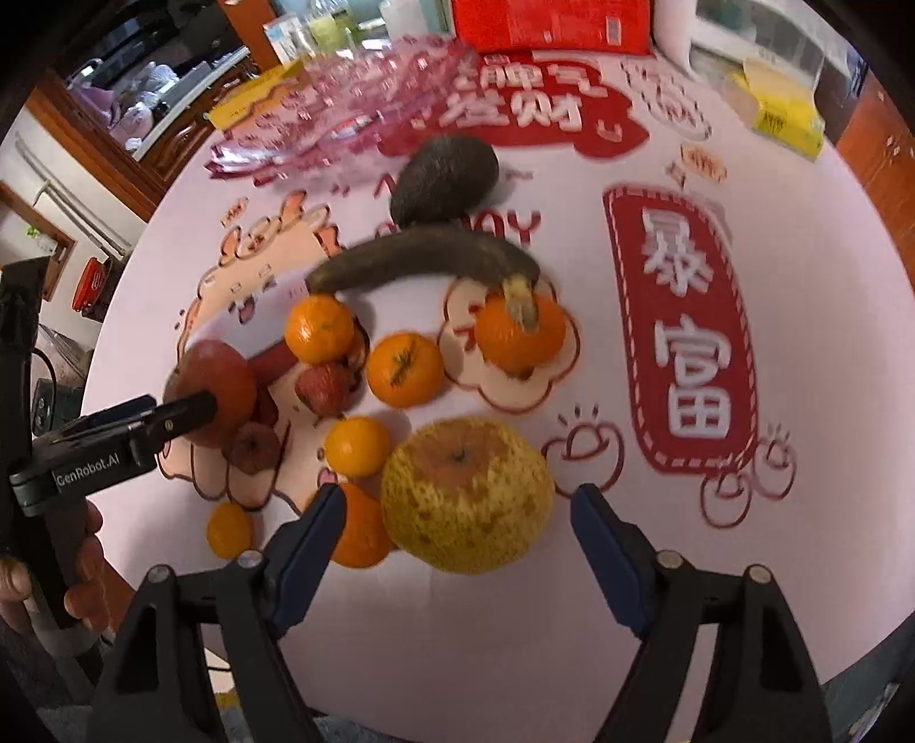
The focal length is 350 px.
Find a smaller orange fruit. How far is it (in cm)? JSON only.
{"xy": [319, 323], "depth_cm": 17.5}
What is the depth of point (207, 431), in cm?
16.8
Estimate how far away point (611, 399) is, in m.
0.174
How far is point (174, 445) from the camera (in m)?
0.214
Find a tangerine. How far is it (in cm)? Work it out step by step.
Position in the image: (513, 349)
Opposite edges: (474, 334), (564, 334)
Span in the image = 564 - 474 = 90 px
True span ≈ 4.3 cm
Distance = focal length * true span / span in the image = 350 * 4.3 / 90 = 16.7 cm
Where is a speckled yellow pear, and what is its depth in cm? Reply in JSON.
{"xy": [465, 488], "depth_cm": 11.8}
